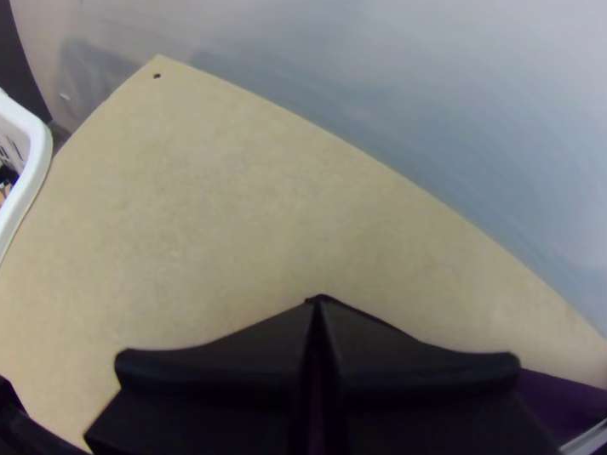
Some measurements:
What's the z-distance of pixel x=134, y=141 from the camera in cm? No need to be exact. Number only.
19
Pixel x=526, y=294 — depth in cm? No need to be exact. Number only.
25
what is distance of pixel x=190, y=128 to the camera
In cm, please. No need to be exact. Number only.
21
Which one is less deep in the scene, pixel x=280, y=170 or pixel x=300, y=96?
pixel x=280, y=170
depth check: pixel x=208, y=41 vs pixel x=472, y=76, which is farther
pixel x=208, y=41
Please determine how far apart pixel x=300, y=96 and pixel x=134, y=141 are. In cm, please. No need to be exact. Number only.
24
